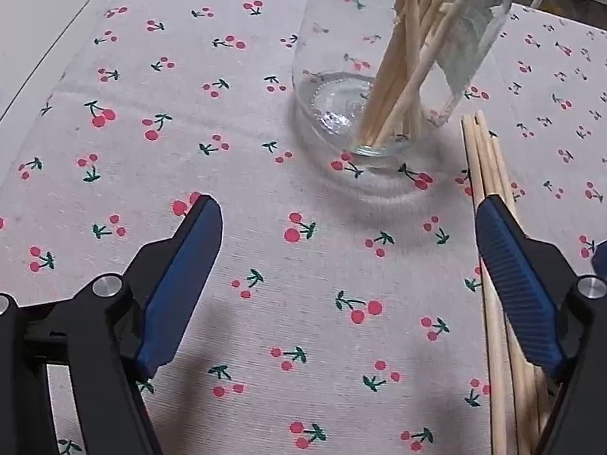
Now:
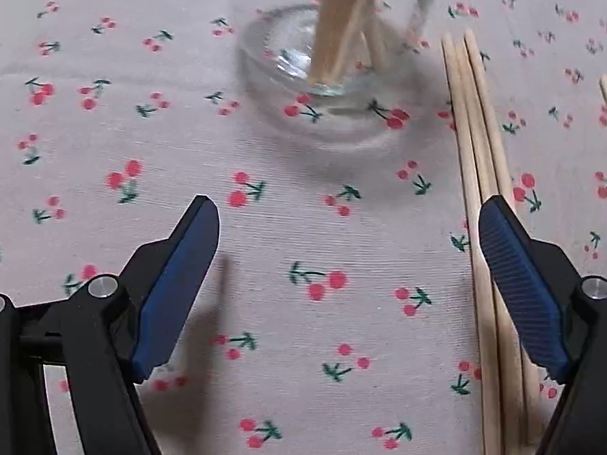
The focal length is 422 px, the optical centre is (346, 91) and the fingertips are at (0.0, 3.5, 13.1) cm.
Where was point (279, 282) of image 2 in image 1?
[327, 307]
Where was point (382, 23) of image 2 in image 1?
[420, 101]
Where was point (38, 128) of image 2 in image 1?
[99, 149]
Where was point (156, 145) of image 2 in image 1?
[217, 182]
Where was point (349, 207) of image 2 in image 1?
[384, 249]
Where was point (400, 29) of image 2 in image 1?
[431, 107]
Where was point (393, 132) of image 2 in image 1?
[420, 192]
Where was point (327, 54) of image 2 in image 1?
[372, 121]
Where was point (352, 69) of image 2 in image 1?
[390, 136]
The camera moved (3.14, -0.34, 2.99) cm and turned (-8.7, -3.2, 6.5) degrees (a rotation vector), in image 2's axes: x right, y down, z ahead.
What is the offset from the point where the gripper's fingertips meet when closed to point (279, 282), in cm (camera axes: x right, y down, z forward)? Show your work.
Match in image 1: (327, 307)
Lens distortion: large, but it has little effect on this depth
With the camera's turn undone = (327, 307) rotated by (8.7, 3.2, -6.5) degrees = (371, 231)
Shift in x = 371 - 279 = 92 px
Pixels from centre = 371 - 346 = 25 px
Depth = (focal length · move right - pixels from centre · move ahead) / shift = (422 · 3.14 - 25 · 2.99) / 92 = (1325.08 - 74.75) / 92 = 1250.33 / 92 = 13.6 cm
Right of the camera ≈ -2.3 cm
Down from the camera ≈ 6.7 cm
From the fingertips = (right, down, depth) - fingertips = (-2.3, 6.7, 13.6) - (0.0, 3.5, 13.1) = (-2.3, 3.2, 0.5) cm
Is that point where the fingertips would close? no
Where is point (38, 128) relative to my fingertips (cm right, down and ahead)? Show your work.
Match in image 1: (99, 149)
Lens distortion: too large to triangulate
Depth by eye ≈ 14.5 cm
Right of the camera ≈ -13.2 cm
Down from the camera ≈ 1.6 cm
From the fingertips = (right, down, depth) - fingertips = (-13.2, 1.6, 14.5) - (0.0, 3.5, 13.1) = (-13.2, -1.9, 1.4) cm
Is that point where the fingertips would close? no
